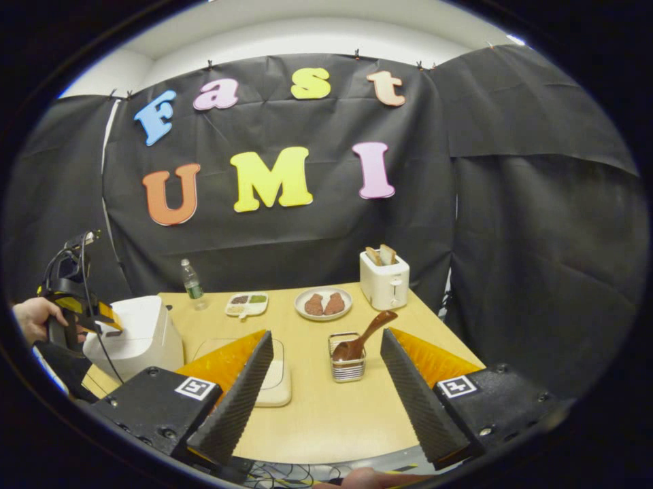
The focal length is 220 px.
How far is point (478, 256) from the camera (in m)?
0.82
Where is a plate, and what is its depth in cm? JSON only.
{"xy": [324, 291], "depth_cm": 80.1}
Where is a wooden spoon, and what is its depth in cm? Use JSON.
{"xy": [348, 350], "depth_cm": 39.8}
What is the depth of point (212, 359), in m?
0.10
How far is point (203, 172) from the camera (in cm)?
80.9
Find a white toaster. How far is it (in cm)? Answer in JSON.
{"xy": [384, 280], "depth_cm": 62.0}
